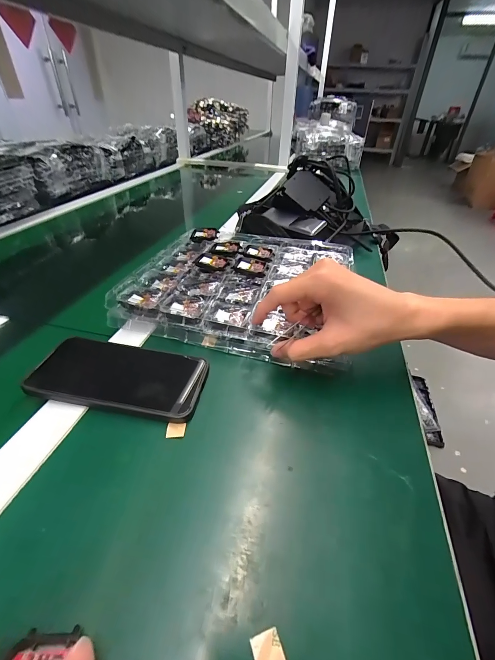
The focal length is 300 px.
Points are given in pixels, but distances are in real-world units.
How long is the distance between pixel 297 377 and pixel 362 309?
0.12 metres

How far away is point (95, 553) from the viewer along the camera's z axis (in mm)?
191

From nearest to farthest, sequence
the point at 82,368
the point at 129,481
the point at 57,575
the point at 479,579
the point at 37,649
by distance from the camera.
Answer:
1. the point at 37,649
2. the point at 57,575
3. the point at 129,481
4. the point at 82,368
5. the point at 479,579

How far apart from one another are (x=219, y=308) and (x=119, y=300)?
119 millimetres

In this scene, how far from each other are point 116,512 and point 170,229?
1.63 m

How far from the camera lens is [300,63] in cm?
143.2

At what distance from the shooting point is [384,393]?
0.32 meters

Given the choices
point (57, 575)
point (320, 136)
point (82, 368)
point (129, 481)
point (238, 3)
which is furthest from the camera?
point (320, 136)

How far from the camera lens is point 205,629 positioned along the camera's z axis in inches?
6.47

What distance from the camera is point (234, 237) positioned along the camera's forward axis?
0.53 meters

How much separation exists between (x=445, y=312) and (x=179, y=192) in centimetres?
140.2

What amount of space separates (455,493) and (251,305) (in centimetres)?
37.9

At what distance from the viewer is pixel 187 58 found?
128.9 cm

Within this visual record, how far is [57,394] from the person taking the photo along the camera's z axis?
274 mm

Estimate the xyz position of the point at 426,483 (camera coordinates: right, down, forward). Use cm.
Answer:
(13.8, 11.8, 23.2)

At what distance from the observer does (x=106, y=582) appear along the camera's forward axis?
180mm

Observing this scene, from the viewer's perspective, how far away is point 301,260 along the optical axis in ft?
1.56

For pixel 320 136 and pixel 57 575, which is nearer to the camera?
pixel 57 575

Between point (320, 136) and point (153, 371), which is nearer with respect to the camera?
point (153, 371)

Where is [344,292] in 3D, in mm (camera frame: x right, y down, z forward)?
(86, -33, 267)

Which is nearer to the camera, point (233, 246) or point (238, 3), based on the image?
point (233, 246)

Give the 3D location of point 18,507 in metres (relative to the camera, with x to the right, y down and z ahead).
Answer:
(-0.157, 0.122, 0.207)

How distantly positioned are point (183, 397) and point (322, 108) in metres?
1.97
